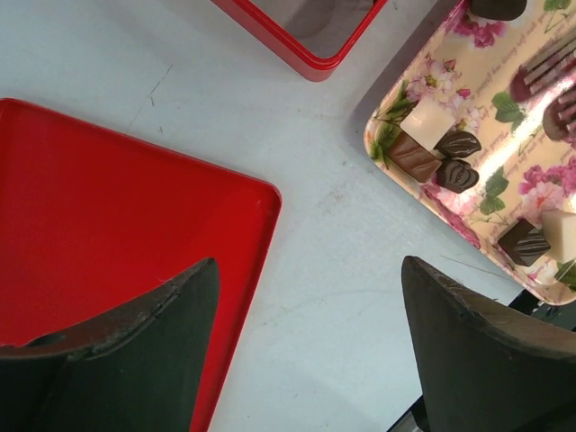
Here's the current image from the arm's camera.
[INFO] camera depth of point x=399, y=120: 0.267 m.
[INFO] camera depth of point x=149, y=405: 0.089 m.
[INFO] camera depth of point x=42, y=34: 0.263 m.
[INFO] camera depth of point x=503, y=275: 0.294 m.
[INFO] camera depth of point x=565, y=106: 0.261 m.
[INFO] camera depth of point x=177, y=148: 0.277 m.
